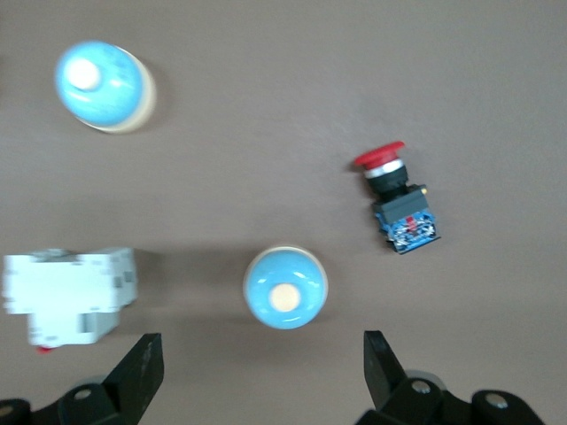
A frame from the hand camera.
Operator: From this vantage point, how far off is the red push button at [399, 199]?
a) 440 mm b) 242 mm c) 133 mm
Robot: b)
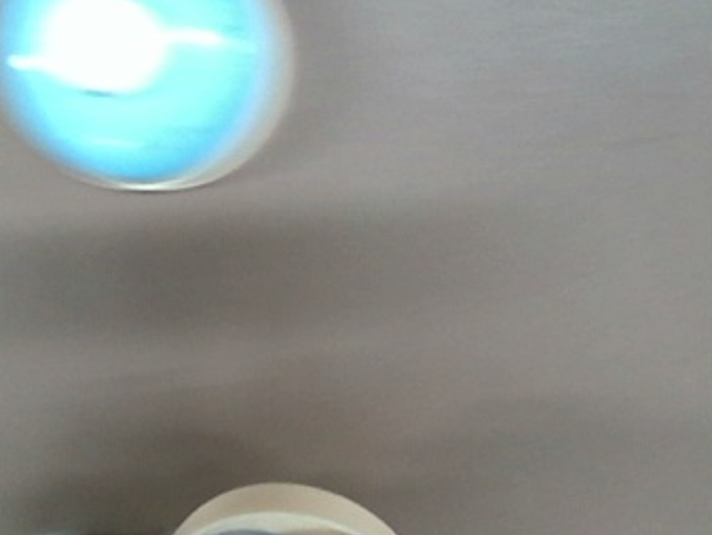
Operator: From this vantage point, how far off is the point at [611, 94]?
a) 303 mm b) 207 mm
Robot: b)
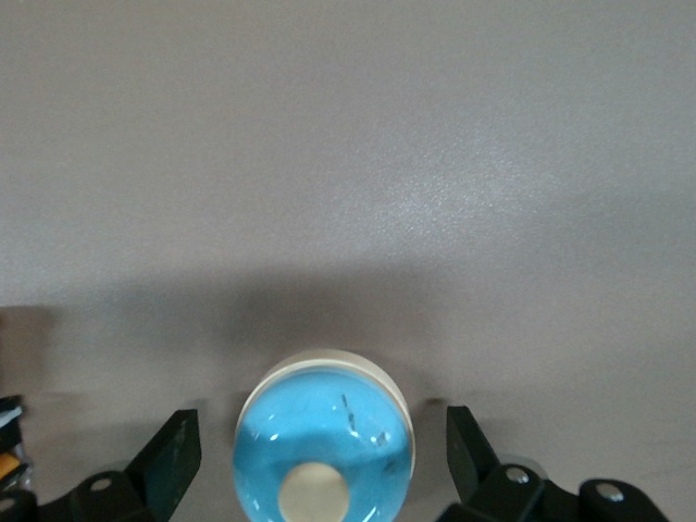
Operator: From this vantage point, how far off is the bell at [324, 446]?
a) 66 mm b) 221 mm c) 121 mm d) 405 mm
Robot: c)
